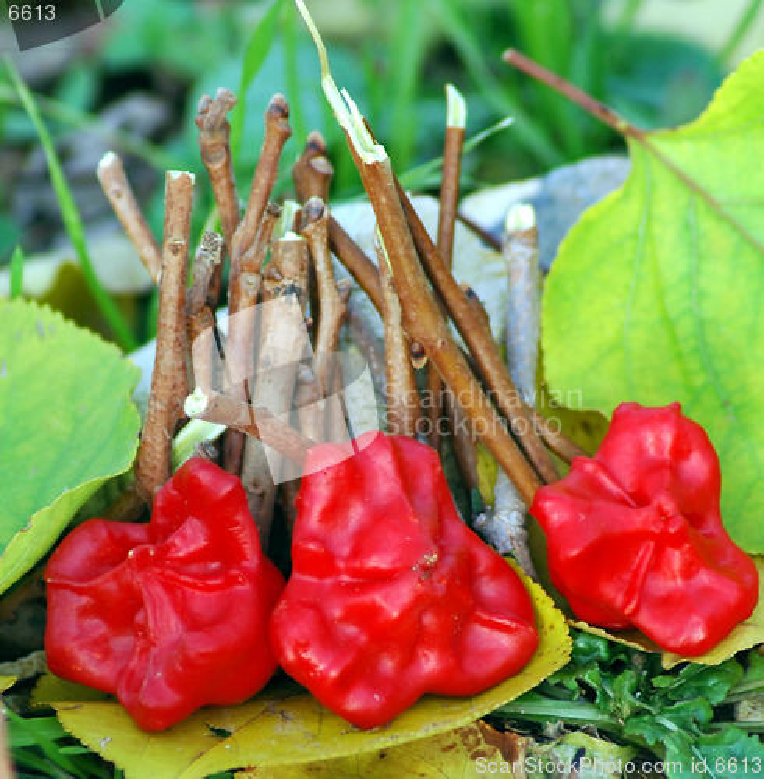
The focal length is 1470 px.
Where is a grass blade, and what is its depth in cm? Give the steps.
Location: (70, 215)
Opposite edges: (8, 56), (127, 349)
Apparent size = sqrt((127 - 8)^2 + (349 - 56)^2) = 316 px
Actual size ≈ 8.0 cm
Distance = focal length * actual size / apparent size = 1470 * 8.0 / 316 = 37.2 cm
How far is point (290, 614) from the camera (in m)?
0.276
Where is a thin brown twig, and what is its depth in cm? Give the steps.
Location: (446, 243)
Opposite edges: (437, 449), (452, 88)
Apparent size = sqrt((452 - 437)^2 + (449 - 88)^2) = 361 px
Actual size ≈ 7.9 cm
Distance = focal length * actual size / apparent size = 1470 * 7.9 / 361 = 32.2 cm
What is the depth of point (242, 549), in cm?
28.6
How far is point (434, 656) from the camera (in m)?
0.275
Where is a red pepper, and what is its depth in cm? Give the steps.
Location: (393, 586)
Opposite edges: (334, 446), (437, 692)
Apparent size = sqrt((437 - 334)^2 + (692 - 446)^2) = 267 px
Actual size ≈ 5.0 cm
Distance = focal length * actual size / apparent size = 1470 * 5.0 / 267 = 27.5 cm
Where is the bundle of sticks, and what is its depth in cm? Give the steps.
Location: (323, 304)
Opposite edges: (99, 178), (580, 454)
Apparent size = sqrt((580 - 99)^2 + (454 - 178)^2) = 555 px
Actual size ≈ 11.3 cm
Distance = focal length * actual size / apparent size = 1470 * 11.3 / 555 = 29.9 cm
